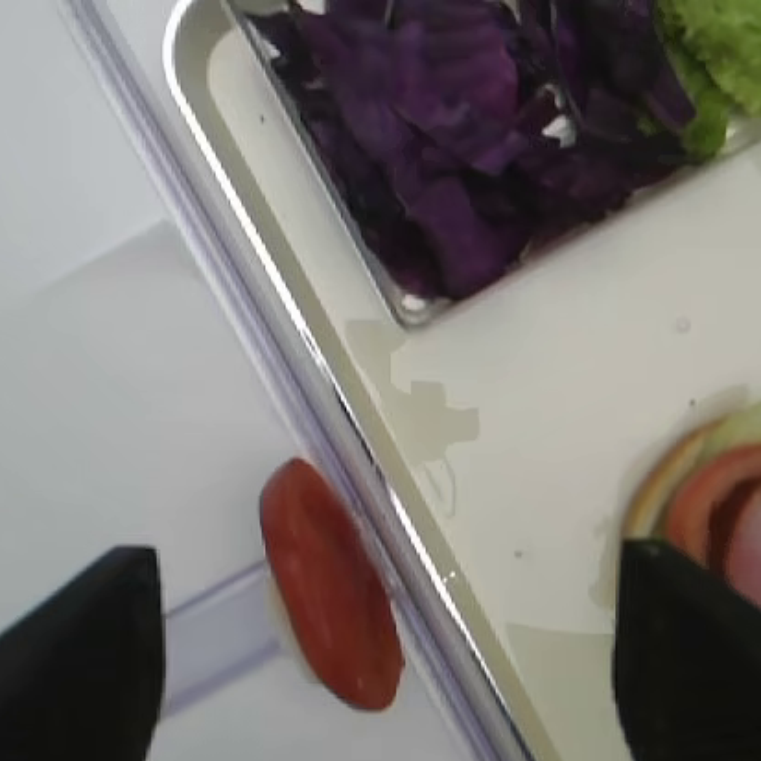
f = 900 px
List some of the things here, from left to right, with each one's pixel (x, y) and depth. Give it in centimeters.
1. red sausage: [338, 607]; 28.5 cm
2. purple cabbage: [459, 139]; 28.7 cm
3. green lettuce: [706, 133]; 31.3 cm

